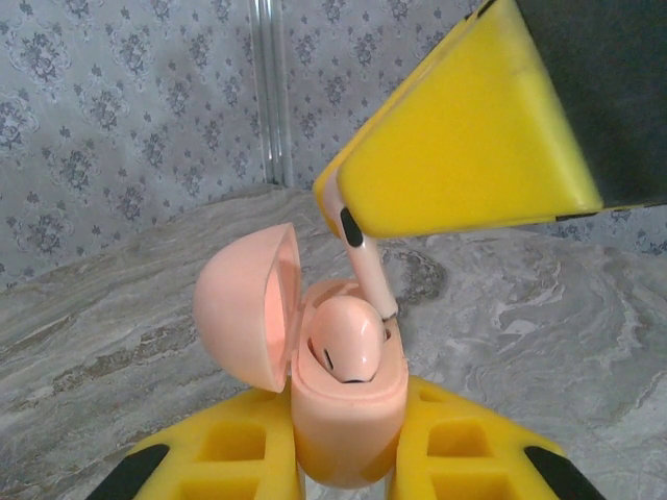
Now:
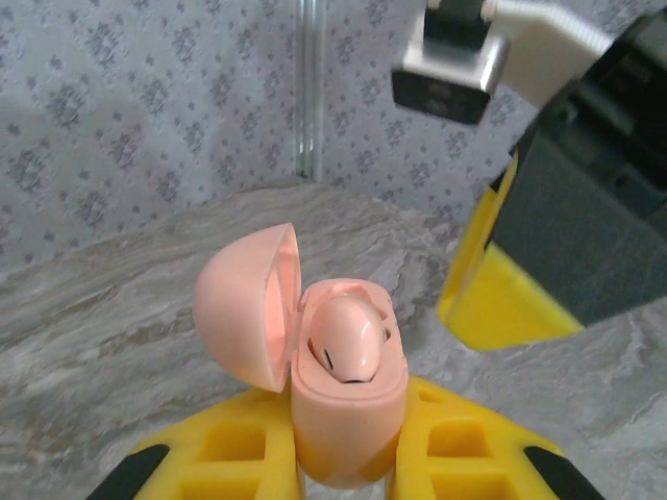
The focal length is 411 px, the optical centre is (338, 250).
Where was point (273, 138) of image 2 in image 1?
[239, 145]
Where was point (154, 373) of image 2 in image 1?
[116, 406]
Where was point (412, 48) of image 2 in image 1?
moved
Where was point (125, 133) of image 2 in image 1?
[76, 150]
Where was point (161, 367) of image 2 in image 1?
[123, 398]
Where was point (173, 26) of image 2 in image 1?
[119, 34]
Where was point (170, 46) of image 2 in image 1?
[118, 55]
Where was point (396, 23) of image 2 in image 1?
[355, 17]
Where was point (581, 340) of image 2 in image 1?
[573, 324]
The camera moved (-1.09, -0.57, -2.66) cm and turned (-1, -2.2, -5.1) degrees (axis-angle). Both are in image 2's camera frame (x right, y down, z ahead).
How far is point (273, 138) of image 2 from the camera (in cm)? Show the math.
Same point in image 1: (239, 145)
Lens distortion: small
Corrected for the turn = (239, 145) rotated by (1, 2.2, 5.1) degrees = (265, 131)
Disparity in x = 265 - 273 = -8 px, too small to triangulate
Estimated depth ≈ 77.7 cm
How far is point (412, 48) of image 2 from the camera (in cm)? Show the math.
Same point in image 1: it moved, so can't triangulate
Estimated depth ≈ 15.5 cm
